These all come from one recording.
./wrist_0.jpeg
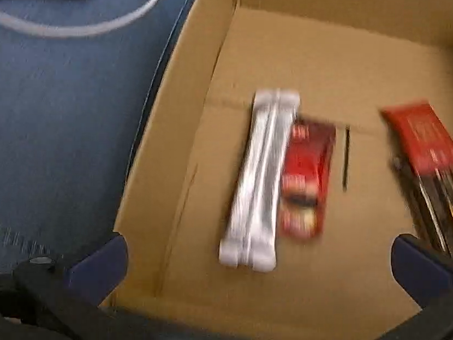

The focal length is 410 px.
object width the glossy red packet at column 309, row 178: 40 millimeters
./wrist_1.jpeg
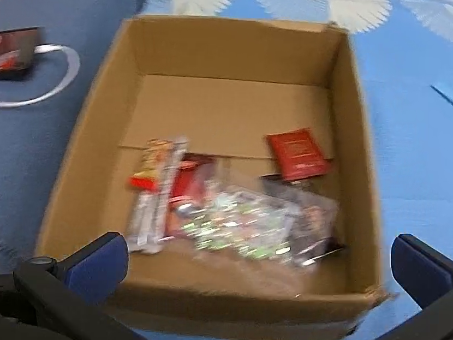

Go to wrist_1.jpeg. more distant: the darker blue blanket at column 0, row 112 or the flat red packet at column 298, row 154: The flat red packet
